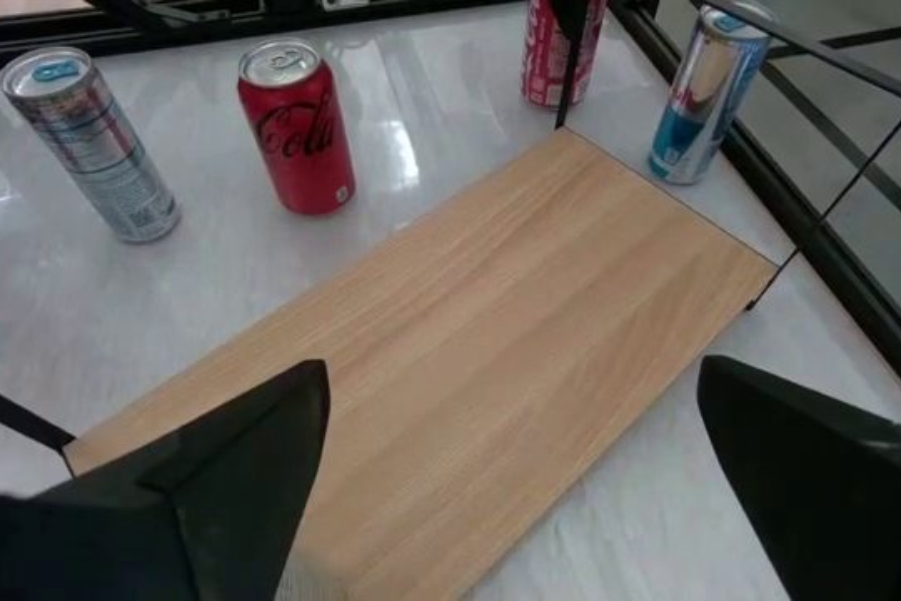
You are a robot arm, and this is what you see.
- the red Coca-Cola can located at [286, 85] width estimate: 6.1 centimetres
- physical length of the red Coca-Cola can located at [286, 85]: 12.7 centimetres
